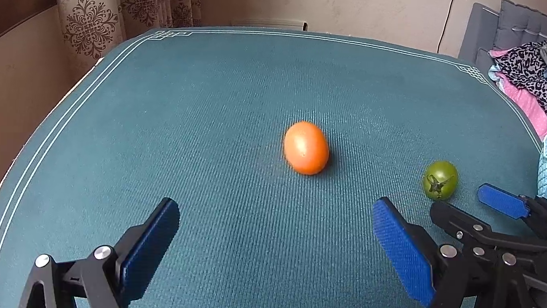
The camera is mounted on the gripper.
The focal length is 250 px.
Operator: Which side edge, right or left, would the green tomato at (439,177) leave the frame through if it took the shortest horizontal path out?
1) left
2) right
Robot: 2)
Operator: Reading across the image the way English is read, which one comes later, the orange fruit at (306,148) or the green tomato at (439,177)?
1) the orange fruit
2) the green tomato
Robot: 2)
